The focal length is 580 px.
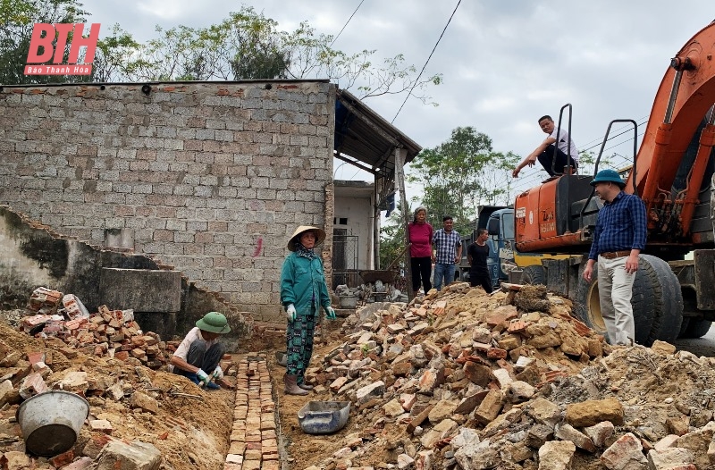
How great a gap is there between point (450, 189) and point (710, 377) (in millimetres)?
26500

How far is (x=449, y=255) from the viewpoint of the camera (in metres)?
9.25

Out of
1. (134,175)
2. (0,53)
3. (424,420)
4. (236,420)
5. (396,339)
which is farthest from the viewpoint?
(0,53)

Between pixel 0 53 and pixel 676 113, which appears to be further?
pixel 0 53

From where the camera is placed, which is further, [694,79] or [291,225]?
[291,225]

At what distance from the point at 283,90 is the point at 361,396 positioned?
632cm

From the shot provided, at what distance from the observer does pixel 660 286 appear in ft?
17.2

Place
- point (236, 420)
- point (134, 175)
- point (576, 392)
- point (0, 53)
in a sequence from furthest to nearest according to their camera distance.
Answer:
1. point (0, 53)
2. point (134, 175)
3. point (236, 420)
4. point (576, 392)

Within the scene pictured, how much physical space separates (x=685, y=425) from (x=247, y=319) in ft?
23.0

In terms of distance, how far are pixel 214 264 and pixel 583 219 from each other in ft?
19.2

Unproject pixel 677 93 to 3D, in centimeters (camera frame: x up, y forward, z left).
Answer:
(140, 571, -316)

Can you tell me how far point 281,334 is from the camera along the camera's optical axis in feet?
30.8

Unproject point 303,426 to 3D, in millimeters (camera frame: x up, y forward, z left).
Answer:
(-1673, 5055, 472)

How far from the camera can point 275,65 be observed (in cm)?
2219

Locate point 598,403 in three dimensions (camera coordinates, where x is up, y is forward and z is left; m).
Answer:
(-0.91, 3.12, -1.30)

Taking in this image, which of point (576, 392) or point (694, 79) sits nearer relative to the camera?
point (576, 392)

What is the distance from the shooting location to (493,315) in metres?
4.99

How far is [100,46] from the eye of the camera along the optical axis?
22.8 metres

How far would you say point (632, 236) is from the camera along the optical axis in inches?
197

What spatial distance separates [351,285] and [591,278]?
29.1 feet

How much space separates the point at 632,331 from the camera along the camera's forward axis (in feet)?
16.0

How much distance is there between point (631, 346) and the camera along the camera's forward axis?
439 cm

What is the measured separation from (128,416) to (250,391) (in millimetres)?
2152
